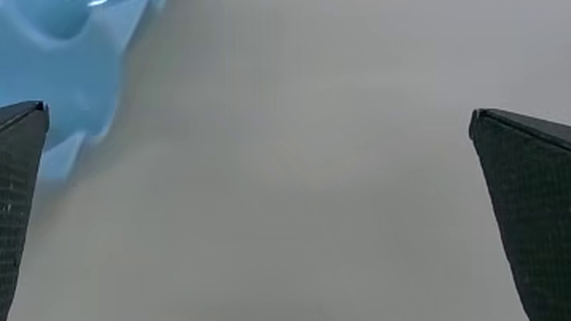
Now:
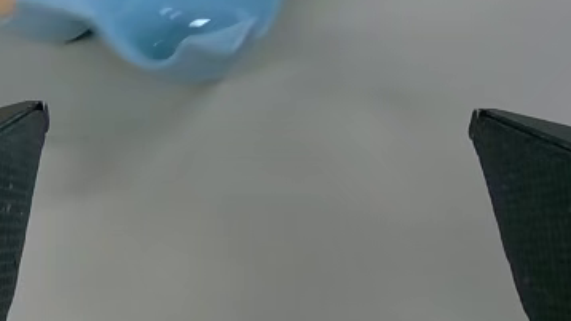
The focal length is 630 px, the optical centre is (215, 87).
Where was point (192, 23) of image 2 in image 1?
hidden
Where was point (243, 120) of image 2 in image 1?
[105, 223]
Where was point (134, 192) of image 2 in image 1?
out of view
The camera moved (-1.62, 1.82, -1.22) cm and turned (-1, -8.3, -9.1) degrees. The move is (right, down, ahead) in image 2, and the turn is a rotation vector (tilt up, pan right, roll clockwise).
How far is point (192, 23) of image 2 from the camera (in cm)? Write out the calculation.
Same point in image 1: hidden, so can't triangulate
Depth: about 16.7 cm
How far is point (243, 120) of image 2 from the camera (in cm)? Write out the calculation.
Same point in image 1: (105, 223)
Lens distortion: small
With the camera's turn undone = (105, 223) rotated by (1, 8.3, 9.1) degrees = (178, 198)
Disparity in y = 198 - 120 = 78 px
Pixels from centre = 198 - 87 = 111 px
Depth = (focal length * move down - pixels from centre * move ahead) / disparity = (630 * 1.82 - 111 * (-1.22)) / 78 = (1146.6 - (-135.42)) / 78 = 1282.02 / 78 = 16.4 cm
